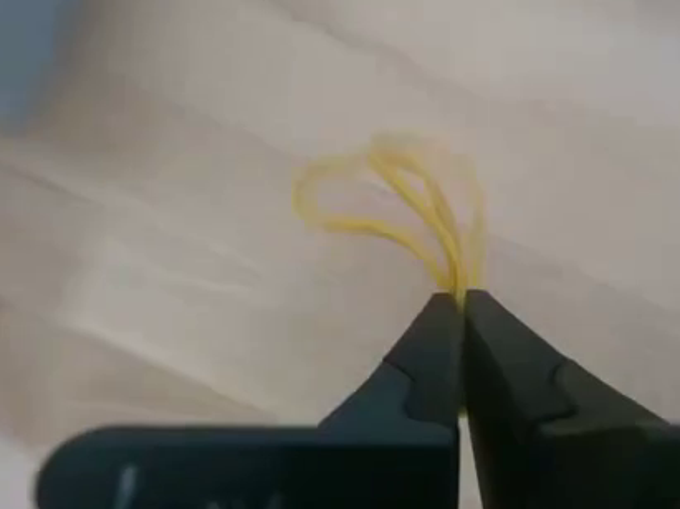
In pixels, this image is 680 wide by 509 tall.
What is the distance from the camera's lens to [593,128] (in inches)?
7.59

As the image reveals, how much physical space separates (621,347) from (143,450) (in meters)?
0.197

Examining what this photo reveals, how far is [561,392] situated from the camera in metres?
0.064

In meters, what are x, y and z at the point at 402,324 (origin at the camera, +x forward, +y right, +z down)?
(0.200, 0.024, 0.026)

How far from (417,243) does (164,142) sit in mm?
103

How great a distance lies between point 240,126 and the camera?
206 mm

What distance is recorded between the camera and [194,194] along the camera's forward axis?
208mm

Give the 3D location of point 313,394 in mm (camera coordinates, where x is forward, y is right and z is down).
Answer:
(203, -9, 52)

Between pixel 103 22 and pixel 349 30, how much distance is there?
0.094 metres

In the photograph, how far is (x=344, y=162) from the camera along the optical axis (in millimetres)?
202

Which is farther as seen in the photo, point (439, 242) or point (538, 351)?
point (439, 242)

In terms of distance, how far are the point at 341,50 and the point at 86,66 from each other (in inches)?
3.83

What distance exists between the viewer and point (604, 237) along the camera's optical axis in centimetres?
19.3

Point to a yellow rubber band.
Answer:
(394,209)

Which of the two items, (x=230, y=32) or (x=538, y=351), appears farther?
(x=230, y=32)

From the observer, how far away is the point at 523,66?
195 millimetres

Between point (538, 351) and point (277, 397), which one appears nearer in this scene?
point (538, 351)

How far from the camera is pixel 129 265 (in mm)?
210
